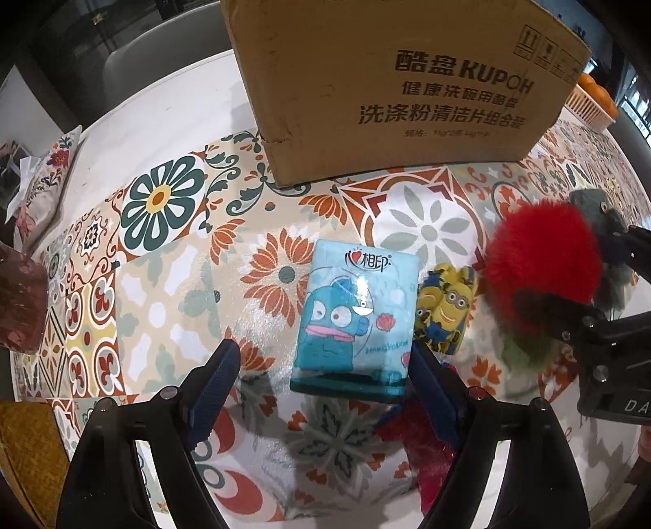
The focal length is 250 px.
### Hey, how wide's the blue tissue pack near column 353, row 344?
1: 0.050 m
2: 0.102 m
1

